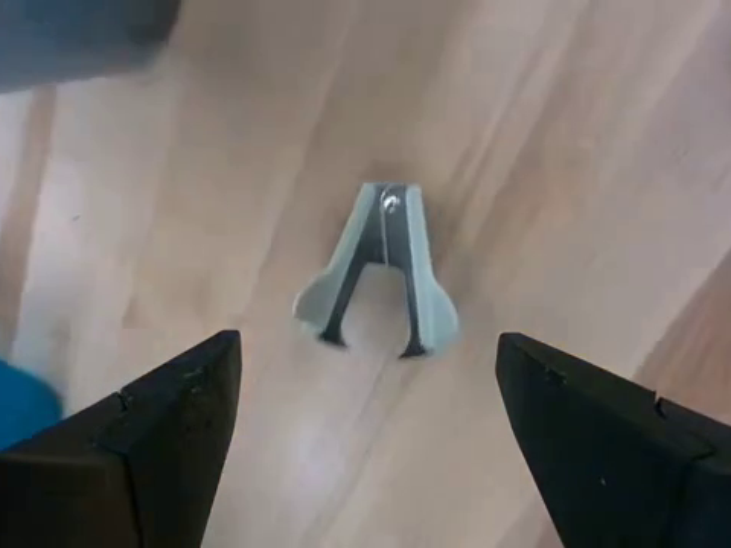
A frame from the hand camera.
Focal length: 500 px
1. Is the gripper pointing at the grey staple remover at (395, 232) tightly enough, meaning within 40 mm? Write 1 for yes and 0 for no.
1
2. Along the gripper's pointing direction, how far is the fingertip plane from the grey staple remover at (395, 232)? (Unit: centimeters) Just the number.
5.5
